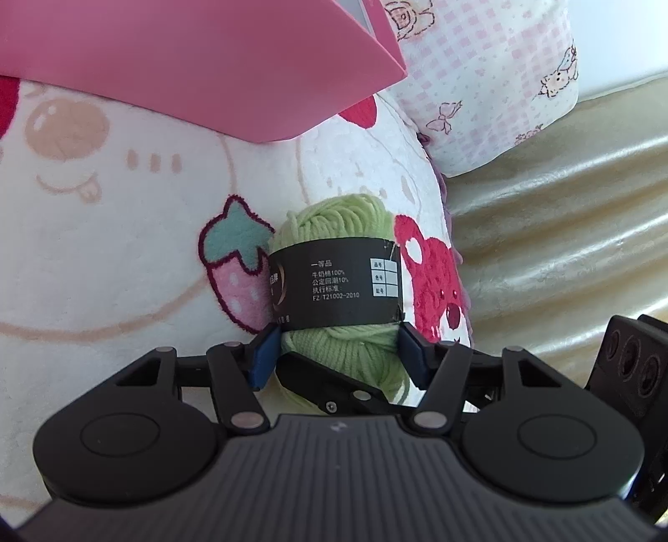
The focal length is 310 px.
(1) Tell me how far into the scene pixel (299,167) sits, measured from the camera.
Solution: 22.5 cm
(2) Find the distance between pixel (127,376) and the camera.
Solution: 7.2 cm
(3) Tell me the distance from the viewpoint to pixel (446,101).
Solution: 42.3 cm
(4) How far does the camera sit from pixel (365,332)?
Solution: 13.3 cm
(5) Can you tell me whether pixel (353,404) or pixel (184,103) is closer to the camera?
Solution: pixel (353,404)
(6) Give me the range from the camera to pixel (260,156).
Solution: 19.9 cm
